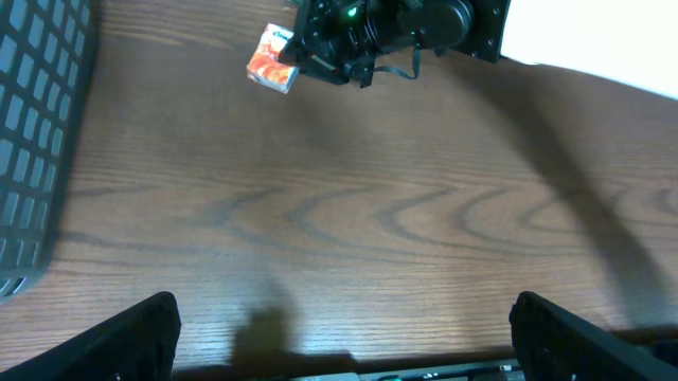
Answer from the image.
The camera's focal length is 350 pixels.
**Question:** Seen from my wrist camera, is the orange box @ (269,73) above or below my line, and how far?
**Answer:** up by 1.6 centimetres

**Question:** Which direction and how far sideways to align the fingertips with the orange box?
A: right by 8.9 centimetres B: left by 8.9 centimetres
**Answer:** B

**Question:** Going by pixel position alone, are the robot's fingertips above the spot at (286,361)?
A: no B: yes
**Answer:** B

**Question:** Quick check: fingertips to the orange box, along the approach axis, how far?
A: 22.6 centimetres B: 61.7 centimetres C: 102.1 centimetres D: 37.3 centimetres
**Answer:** D

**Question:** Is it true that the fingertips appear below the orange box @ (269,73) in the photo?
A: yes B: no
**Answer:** A

